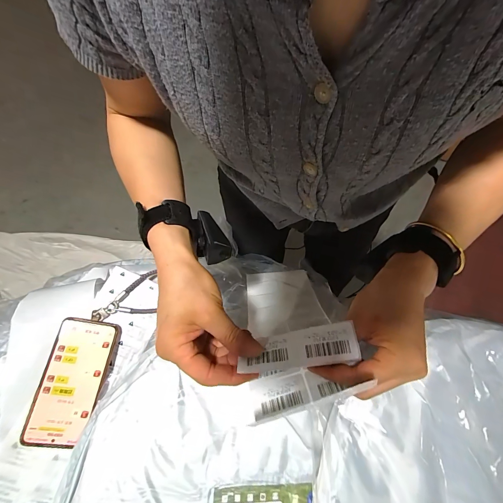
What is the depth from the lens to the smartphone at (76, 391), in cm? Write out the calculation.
Edge pixels: (95, 321), (47, 447)
Real size across the line of sight ≈ 18.9 cm
Apparent size = √((95 − 47)² + (447 − 321)²) = 135 px
Focal length ≈ 270 px
Distance = focal length × real size / apparent size = 270 × 18.9 / 135 = 37.8 cm
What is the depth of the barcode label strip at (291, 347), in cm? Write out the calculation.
Edge pixels: (238, 362), (358, 341)
Real size across the line of sight ≈ 10.5 cm
Apparent size = √((358 − 238)² + (362 − 341)²) = 122 px
Distance = focal length × real size / apparent size = 270 × 10.5 / 122 = 23.2 cm
